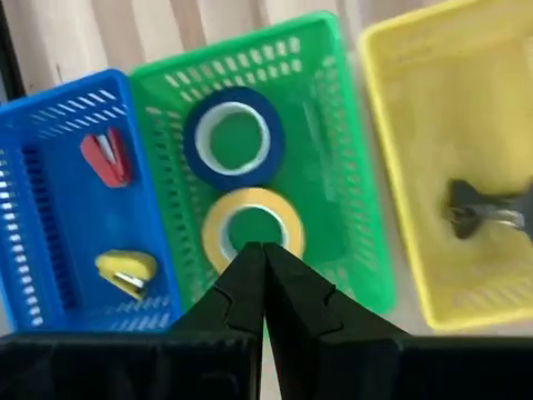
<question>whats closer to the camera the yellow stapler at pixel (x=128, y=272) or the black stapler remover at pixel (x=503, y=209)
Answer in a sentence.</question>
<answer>It's the black stapler remover.</answer>
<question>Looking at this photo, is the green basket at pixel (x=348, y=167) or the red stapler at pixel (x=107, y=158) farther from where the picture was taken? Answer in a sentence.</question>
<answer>The red stapler sits farther back.</answer>
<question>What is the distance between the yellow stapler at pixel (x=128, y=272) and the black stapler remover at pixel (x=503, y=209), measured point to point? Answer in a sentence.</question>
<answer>They're about 0.220 m apart.</answer>
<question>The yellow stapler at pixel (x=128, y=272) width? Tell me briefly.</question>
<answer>Probably around 0.036 m.</answer>
